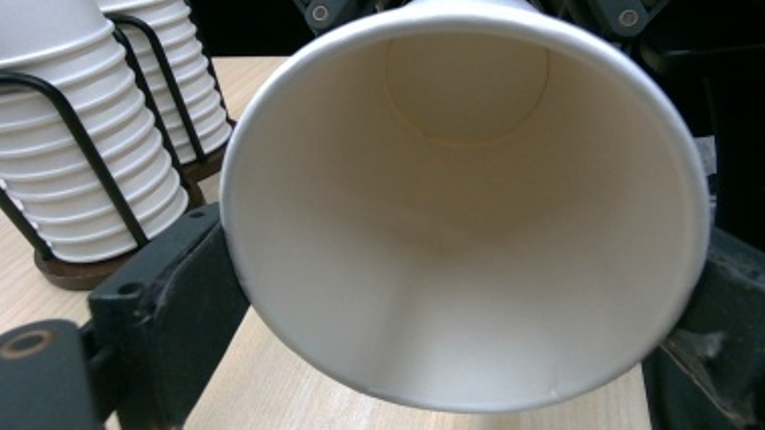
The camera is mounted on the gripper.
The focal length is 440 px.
The cup less wide than 150 millimeters? True or false?
Answer:
True.
